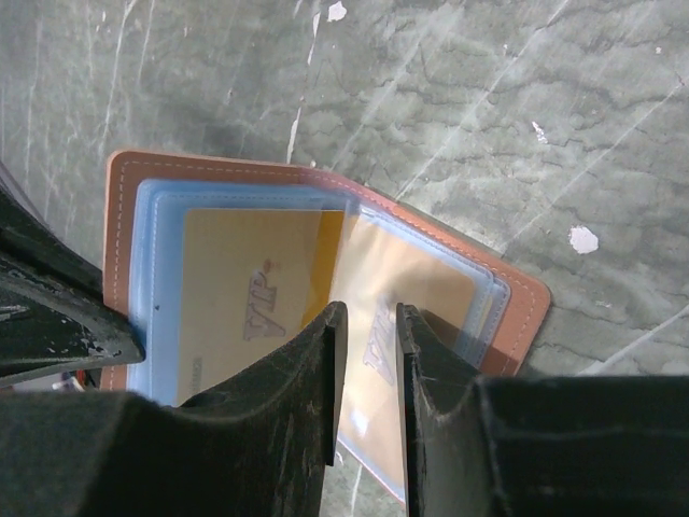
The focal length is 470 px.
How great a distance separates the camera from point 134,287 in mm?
161

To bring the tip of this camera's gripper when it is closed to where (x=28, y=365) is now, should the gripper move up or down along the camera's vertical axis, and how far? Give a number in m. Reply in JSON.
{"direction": "down", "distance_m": 0.018}

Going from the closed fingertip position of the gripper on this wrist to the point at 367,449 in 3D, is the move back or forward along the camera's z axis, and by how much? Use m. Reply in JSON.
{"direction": "forward", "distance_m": 0.034}

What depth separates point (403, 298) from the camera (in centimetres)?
15.5

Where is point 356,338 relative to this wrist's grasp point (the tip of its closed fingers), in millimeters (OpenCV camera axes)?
(-4, 12, 25)

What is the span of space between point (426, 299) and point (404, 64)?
7.5cm

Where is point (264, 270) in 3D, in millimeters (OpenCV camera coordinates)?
(-28, 4, 170)

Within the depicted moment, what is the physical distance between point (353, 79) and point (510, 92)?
0.060 meters

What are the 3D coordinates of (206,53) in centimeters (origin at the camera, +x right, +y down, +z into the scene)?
(-6.4, -9.6, 22.4)

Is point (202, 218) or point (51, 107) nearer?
point (202, 218)

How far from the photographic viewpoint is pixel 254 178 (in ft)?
0.529

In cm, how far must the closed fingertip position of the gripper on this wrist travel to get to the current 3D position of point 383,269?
1.8

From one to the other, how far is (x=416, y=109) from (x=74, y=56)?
30.6cm

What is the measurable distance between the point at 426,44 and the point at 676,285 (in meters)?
0.095

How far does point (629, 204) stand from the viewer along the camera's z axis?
0.105 m

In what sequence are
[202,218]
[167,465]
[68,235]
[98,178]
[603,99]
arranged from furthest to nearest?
[68,235] → [98,178] → [202,218] → [603,99] → [167,465]

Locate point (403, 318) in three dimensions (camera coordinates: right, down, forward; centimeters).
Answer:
(1.7, 1.7, 12.9)

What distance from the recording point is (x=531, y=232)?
12.4cm

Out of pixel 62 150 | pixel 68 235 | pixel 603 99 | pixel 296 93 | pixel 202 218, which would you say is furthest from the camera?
pixel 68 235

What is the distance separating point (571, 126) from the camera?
0.366 feet

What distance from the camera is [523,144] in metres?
0.121

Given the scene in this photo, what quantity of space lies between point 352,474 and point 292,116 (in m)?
0.150

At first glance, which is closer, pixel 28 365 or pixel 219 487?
pixel 219 487

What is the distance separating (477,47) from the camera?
12.6 centimetres

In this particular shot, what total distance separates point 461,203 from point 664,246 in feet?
0.183

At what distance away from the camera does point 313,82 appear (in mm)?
175

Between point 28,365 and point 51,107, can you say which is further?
point 51,107
